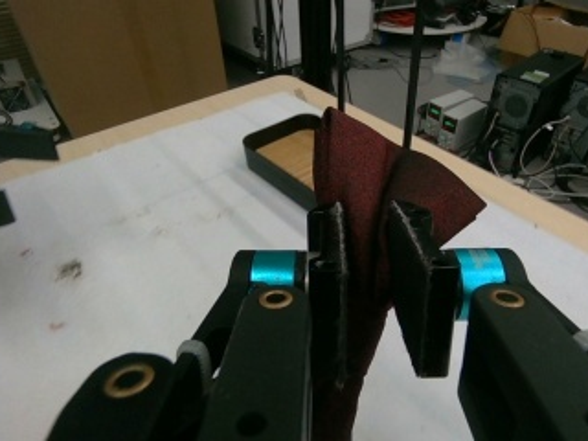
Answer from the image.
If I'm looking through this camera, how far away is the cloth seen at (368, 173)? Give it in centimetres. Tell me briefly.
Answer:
About 11.9 centimeters.
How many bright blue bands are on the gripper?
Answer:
There are two bright blue bands on the gripper.
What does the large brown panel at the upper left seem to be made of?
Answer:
Cardboard
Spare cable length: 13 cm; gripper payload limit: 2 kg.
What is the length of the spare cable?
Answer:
The spare cable is 13 cm long.
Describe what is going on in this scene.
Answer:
A black robotic gripper is holding a dark red piece of fabric above a table with a white surface and a light wooden edge. A dark-rimmed tray sits on the table behind it. In the background there are cardboard, cables and electronic equipment on the floor.
